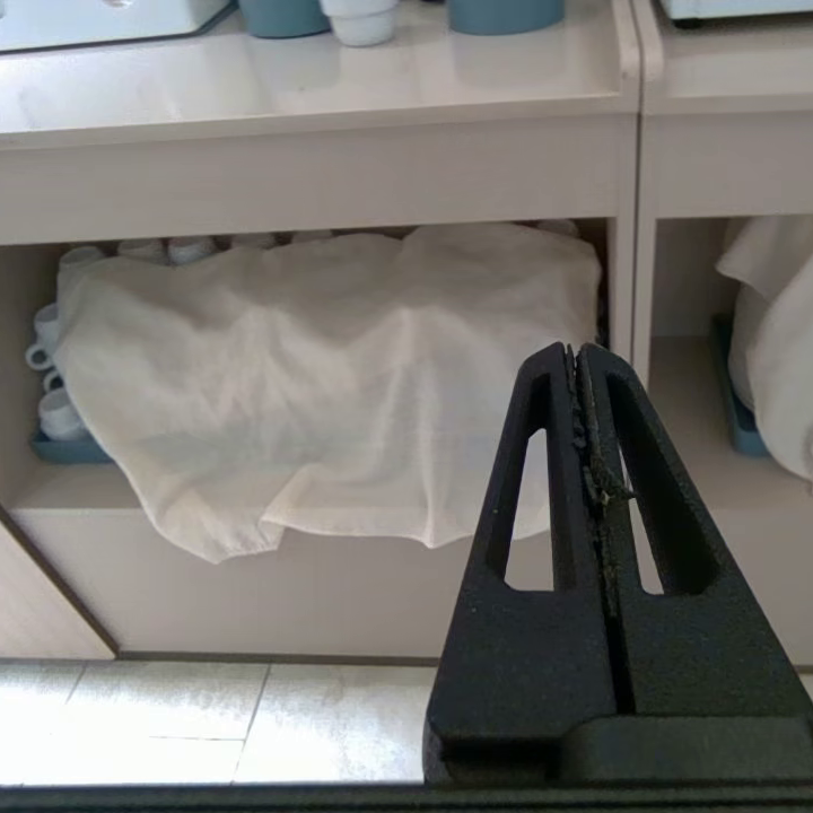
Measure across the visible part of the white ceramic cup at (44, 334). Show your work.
True size ≈ 9.5 cm
Edges: (37, 371), (50, 305)
Size in the image = √((50 − 37)² + (371 − 305)²) = 67 px
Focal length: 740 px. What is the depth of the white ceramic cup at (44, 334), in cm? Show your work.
Depth = focal length × true size ÷ size in the image = 740 × 9.5 ÷ 67 = 104.9 cm
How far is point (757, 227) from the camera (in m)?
0.799
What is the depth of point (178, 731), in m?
1.128
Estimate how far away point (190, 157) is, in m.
0.609
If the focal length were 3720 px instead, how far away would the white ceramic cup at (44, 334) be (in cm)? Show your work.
Depth = focal length × true size ÷ size in the image = 3720 × 9.5 ÷ 67 = 527.5 cm
